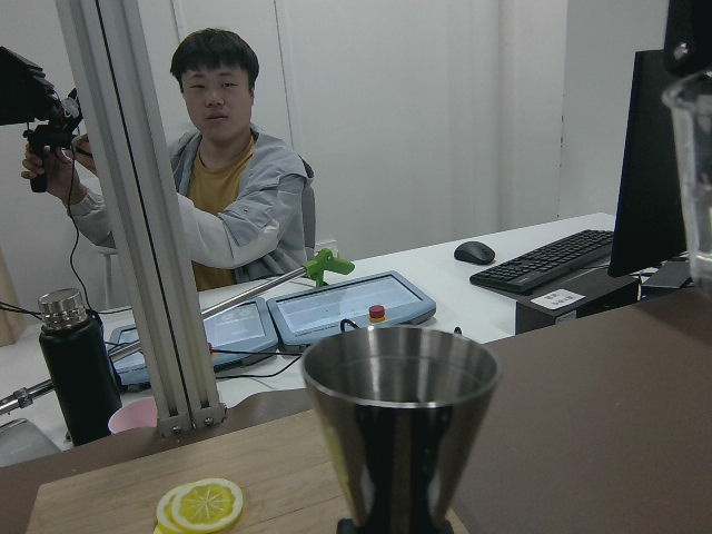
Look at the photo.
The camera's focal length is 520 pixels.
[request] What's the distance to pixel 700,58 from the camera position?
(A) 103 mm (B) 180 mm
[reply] (B)
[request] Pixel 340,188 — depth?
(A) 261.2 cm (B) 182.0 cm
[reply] (A)
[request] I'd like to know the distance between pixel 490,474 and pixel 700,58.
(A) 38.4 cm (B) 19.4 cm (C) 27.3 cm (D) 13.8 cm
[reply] (A)
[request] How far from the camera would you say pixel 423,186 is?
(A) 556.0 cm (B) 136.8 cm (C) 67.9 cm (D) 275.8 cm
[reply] (D)
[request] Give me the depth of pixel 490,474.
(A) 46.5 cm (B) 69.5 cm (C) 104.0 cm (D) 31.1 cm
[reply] (A)
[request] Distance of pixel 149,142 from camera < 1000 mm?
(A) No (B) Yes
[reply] (B)
